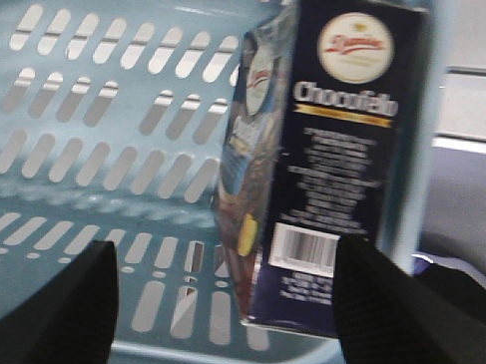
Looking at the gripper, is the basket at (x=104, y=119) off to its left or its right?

left

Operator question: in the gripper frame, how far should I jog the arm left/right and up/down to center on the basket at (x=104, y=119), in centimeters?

left: 7.4 cm; down: 2.2 cm

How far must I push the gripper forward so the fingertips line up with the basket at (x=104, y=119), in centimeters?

about 19.9 cm

